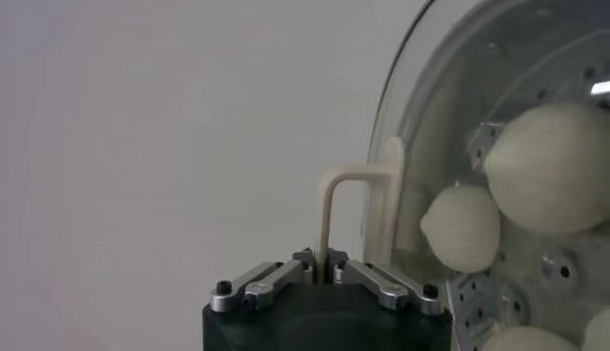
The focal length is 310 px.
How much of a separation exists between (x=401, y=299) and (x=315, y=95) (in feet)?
1.19

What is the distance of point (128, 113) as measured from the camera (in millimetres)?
450

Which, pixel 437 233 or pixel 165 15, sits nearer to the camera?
pixel 437 233

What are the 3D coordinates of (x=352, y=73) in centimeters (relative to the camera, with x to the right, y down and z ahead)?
(6.7, -15.2, 46.1)

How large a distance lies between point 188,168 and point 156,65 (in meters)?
0.15

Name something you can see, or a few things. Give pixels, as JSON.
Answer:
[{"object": "cover", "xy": [429, 114]}]

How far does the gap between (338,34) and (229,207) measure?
0.989 feet

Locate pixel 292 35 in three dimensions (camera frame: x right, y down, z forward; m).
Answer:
(-0.021, -0.204, 0.452)

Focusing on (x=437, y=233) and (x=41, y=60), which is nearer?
(x=437, y=233)

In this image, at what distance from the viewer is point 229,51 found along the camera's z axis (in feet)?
1.47

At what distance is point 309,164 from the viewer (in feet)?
1.54

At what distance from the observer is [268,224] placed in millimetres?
479

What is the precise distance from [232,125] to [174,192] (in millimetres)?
131

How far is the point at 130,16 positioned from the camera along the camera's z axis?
437mm

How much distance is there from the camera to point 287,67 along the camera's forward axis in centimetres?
45.6

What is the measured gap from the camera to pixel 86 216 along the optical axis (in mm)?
462

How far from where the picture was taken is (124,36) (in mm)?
439
